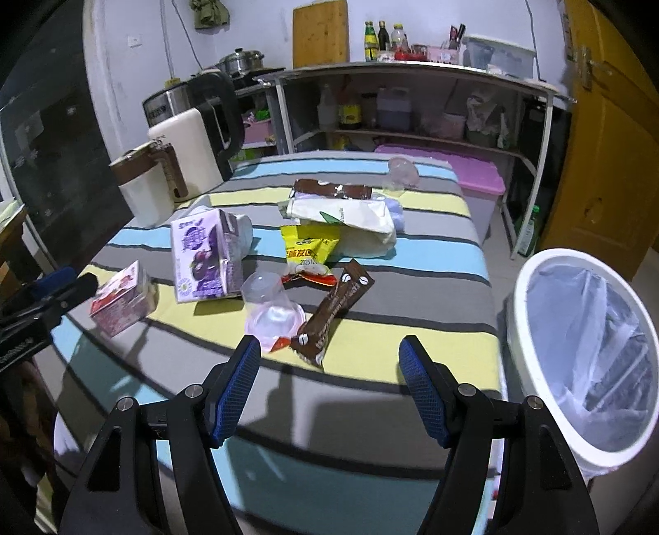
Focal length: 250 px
Point [418, 477] has a depth from the camera of 10.1 centimetres.
From where the picture was taken, point [317, 96] is about 110.3 centimetres away.
In camera coordinates, point [388, 317] has a depth of 18.3 centimetres.
The actual distance between point [418, 477] and point [374, 89] is close to 140.9 centimetres.
From the viewpoint of this photo, point [149, 377] is 15.8 centimetres away.
In this image, the depth of point [374, 89] is roughly 101.4 centimetres.
Depth-wise, of point [450, 179] and point [421, 84], the nearer is point [450, 179].
